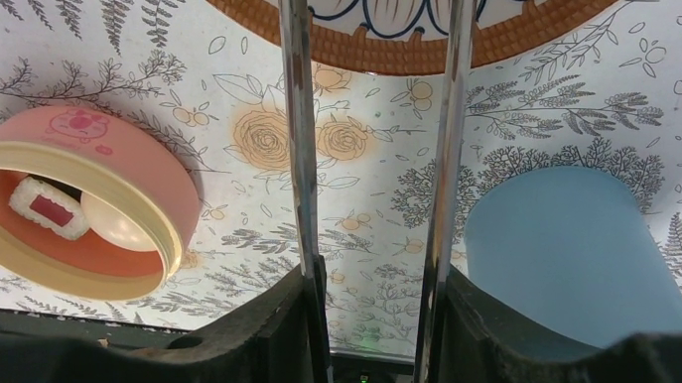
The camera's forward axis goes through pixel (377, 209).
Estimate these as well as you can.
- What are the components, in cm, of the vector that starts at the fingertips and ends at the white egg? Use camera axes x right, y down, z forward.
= (-14.3, -1.2, 7.8)
